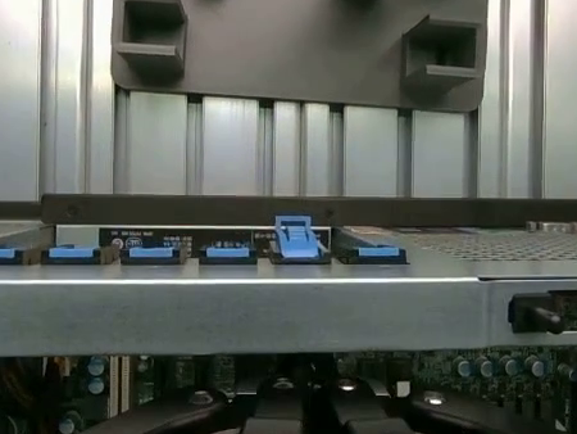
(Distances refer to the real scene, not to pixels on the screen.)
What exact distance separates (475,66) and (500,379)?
0.17 m

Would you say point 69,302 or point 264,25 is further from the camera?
point 264,25

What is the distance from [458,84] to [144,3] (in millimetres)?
169

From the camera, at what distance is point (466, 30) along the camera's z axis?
9.97 inches

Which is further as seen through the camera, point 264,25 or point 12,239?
point 264,25

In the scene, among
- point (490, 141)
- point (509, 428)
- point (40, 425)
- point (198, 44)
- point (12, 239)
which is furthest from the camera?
point (490, 141)

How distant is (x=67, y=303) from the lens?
0.11 m

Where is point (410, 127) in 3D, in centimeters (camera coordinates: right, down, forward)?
(7.1, -5.2, 29.1)

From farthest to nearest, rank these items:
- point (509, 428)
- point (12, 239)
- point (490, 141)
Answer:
point (490, 141), point (12, 239), point (509, 428)

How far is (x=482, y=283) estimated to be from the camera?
121 mm

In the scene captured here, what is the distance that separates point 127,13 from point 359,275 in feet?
0.65

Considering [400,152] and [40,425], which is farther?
[400,152]

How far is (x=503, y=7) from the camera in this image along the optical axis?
0.29m

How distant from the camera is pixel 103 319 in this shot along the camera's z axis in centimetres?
11.2

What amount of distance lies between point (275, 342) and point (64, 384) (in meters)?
0.19

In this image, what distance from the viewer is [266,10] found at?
275 mm

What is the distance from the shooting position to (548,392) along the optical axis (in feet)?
0.94

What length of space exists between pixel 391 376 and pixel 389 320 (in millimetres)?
168

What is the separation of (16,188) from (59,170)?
25 mm

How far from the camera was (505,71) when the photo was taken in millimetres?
295

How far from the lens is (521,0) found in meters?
0.29

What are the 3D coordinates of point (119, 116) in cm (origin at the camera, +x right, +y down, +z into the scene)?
(-9.4, -5.6, 27.6)

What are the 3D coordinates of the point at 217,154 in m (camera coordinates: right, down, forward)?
(-0.040, -0.035, 0.281)
